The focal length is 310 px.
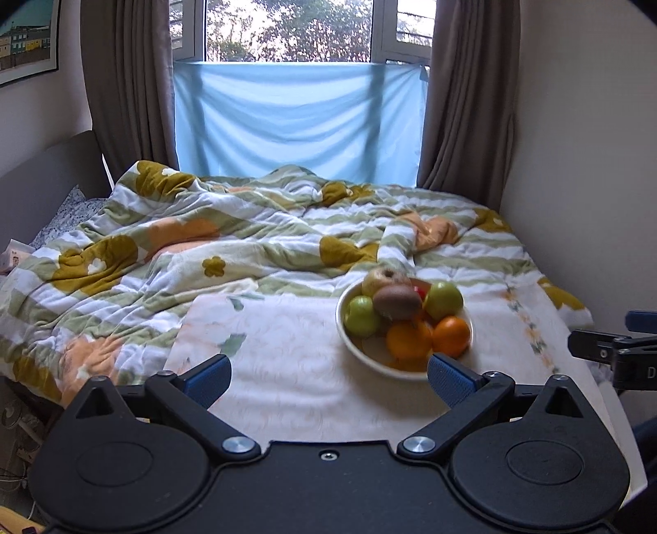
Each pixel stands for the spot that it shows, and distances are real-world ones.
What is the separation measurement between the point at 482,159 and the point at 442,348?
4.392 ft

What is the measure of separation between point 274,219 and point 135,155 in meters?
0.92

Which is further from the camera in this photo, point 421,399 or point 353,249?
point 353,249

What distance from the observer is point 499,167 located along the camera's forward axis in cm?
125.0

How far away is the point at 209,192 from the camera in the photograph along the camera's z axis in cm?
96.6

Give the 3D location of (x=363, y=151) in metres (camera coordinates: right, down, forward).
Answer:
(0.179, -0.707, 1.476)

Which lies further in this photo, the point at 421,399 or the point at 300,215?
the point at 300,215

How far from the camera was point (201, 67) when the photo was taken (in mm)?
1140

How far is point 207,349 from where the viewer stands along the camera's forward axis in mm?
391

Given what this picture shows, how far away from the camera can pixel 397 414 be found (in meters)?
0.33

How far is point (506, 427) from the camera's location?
0.200ft

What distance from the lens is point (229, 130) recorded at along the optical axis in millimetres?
1377

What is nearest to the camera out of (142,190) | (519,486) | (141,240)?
(519,486)

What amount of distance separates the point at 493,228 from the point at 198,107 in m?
1.51

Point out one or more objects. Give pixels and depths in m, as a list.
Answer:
- white bowl (372,364): 0.345 m
- rumpled flowered quilt (230,247): 0.827 m
- pale floral sheet (304,349): 0.401 m
- wall (575,164): 0.770 m

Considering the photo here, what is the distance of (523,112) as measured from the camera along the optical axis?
1.01m

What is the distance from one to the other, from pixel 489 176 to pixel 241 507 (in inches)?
65.00

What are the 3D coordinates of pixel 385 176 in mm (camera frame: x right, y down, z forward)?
(308, -601, 1564)
